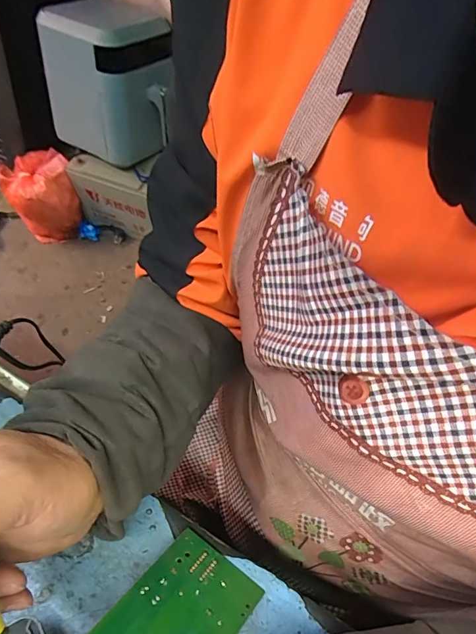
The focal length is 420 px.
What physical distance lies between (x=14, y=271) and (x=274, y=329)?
155.0 centimetres

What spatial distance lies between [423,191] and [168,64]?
149.6cm

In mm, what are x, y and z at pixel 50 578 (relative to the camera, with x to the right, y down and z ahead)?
(-131, 182, 251)

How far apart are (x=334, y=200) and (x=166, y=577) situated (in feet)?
0.776

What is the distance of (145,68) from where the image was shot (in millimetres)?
1449

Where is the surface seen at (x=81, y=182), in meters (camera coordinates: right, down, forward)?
(-0.532, -0.409, 1.566)

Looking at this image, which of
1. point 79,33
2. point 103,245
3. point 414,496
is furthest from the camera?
point 103,245

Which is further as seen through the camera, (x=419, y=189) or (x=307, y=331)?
(x=307, y=331)

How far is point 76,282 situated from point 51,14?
0.712 meters

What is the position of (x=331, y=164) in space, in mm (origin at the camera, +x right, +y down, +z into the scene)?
(41, -62, 214)

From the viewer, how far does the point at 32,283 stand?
60.70 inches

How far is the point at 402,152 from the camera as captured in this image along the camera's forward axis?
0.193 m

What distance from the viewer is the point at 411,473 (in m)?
0.206

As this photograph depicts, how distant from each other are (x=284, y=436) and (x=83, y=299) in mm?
1337

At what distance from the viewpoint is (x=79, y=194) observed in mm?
1601

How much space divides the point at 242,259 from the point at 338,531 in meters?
0.214

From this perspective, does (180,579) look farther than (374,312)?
Yes

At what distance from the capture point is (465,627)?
209 millimetres

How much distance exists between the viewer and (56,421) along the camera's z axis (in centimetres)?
22.5

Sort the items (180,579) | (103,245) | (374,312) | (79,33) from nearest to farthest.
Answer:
1. (374,312)
2. (180,579)
3. (79,33)
4. (103,245)

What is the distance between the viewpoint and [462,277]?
18.6 cm

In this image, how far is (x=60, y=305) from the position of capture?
1481 mm

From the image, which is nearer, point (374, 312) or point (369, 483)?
point (374, 312)
